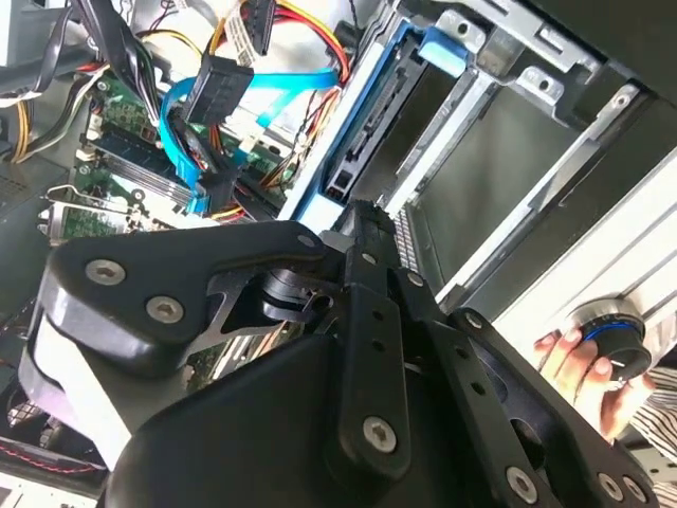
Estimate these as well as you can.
Could you estimate how far the point at 510,448 is from the camera?
A: 11 cm B: 15 cm C: 7 cm D: 23 cm
Answer: C
Would you say the point at 104,303 sits under 10 cm away from the camera?
A: Yes B: No
Answer: A
Estimate depth: the point at 497,218.
A: 22 cm B: 43 cm C: 11 cm D: 6 cm
Answer: A
What distance separates the point at 92,21 from the camera?
A: 39 cm B: 59 cm C: 26 cm D: 18 cm
Answer: D
If I drew a straight line from the point at 401,62 to the point at 98,351, how long would it be?
A: 8 cm B: 14 cm
Answer: B
Tell me how far it is between the point at 104,303 and the point at 92,21.
A: 36 cm B: 77 cm C: 8 cm D: 17 cm
Answer: D
Report the depth value at the point at 98,351.
A: 4 cm B: 23 cm C: 7 cm D: 12 cm
Answer: C
